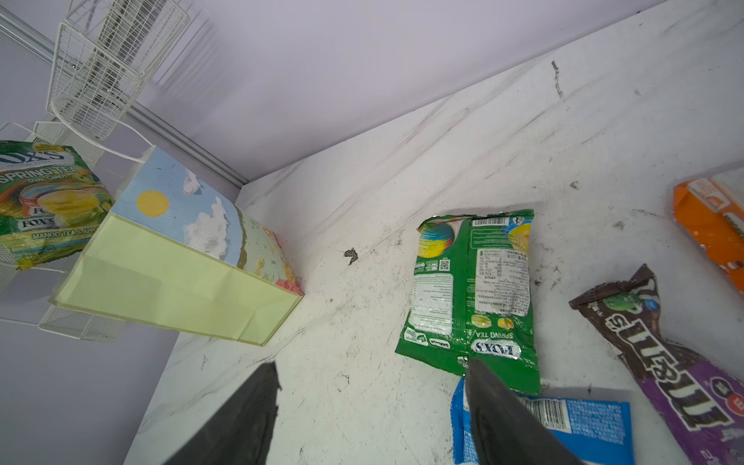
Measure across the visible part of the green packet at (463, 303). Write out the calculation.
Real span ≈ 11.9 cm
Opposite edges: (409, 306), (531, 301)
Span in pixels = √((531 - 409)² + (306 - 301)²) = 122 px
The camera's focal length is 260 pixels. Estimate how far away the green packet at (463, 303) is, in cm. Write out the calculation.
Depth = focal length · real span / span in pixels = 260 · 11.9 / 122 = 25.4 cm
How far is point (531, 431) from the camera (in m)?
0.062
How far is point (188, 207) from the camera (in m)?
0.348
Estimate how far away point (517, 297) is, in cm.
24.5
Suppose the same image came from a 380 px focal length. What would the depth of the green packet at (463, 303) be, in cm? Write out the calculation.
Depth = focal length · real span / span in pixels = 380 · 11.9 / 122 = 37.1 cm
